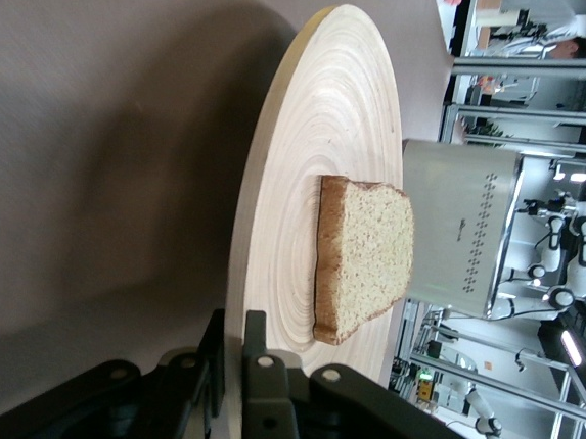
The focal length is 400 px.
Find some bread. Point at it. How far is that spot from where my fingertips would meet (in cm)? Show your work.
Where the fingertips would meet: pixel (237, 349), depth: about 16.4 cm
Bread: pixel (366, 217), depth: about 27.1 cm
Forward = object depth - fingertip depth = 27.1 - 16.4 = 10.7 cm
Right of the fingertips: about 8.2 cm
Down from the fingertips: about -5.0 cm
Total distance = sqrt(forward^2 + right^2 + down^2) = sqrt(10.7^2 + 8.2^2 + (-5.0)^2) = 14.4 cm
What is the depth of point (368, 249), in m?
0.278
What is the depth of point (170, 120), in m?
0.172
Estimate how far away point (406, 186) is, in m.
0.584
